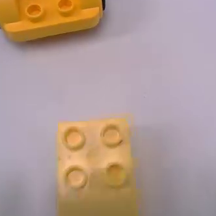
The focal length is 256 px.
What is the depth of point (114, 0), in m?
0.16
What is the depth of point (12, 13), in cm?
12.9
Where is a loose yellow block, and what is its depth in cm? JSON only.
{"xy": [97, 189], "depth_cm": 10.1}
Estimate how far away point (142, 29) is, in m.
0.15
